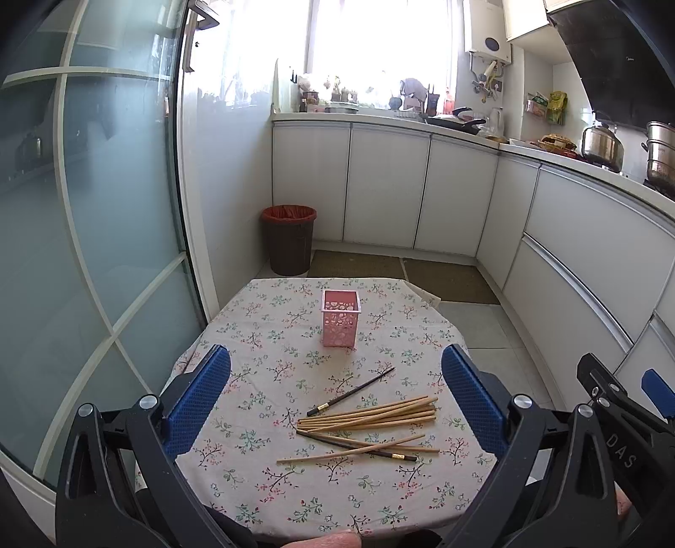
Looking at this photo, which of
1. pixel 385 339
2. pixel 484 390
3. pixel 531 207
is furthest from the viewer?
pixel 531 207

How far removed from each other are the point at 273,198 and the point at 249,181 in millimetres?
334

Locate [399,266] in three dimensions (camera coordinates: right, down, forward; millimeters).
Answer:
(340, -55, 1420)

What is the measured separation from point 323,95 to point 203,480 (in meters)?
2.007

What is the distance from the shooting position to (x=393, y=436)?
0.366m

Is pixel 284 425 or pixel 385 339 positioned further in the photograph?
pixel 385 339

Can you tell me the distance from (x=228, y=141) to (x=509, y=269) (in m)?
1.299

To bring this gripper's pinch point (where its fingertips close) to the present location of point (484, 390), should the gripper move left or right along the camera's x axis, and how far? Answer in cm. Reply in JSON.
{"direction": "right", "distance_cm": 5.4}

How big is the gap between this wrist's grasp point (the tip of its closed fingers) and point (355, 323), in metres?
0.387

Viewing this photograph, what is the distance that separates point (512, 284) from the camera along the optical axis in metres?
0.998

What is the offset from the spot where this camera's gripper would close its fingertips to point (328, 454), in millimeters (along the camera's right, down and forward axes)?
(-14, 240, 203)

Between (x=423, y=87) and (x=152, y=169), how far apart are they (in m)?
1.587

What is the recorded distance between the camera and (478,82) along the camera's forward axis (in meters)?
1.247

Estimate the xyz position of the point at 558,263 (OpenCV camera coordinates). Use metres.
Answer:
(0.793, -0.045, 0.687)

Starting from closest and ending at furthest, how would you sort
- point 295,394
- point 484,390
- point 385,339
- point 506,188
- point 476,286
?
point 484,390
point 295,394
point 385,339
point 506,188
point 476,286

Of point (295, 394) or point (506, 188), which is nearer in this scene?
point (295, 394)

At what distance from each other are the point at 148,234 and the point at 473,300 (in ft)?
4.277

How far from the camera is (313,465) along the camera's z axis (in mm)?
317

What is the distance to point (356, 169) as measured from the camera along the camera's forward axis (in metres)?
1.232

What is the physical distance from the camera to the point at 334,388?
0.453m

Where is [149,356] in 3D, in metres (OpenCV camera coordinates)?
(-0.339, 0.145, 0.361)

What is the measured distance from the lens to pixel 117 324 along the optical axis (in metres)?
0.287

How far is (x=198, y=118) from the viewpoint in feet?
1.843

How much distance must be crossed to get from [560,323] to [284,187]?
140.3cm

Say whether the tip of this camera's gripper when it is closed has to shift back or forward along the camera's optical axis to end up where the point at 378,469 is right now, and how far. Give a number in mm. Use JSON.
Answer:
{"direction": "forward", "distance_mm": 183}

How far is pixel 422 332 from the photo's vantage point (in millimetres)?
593

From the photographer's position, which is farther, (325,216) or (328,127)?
(325,216)
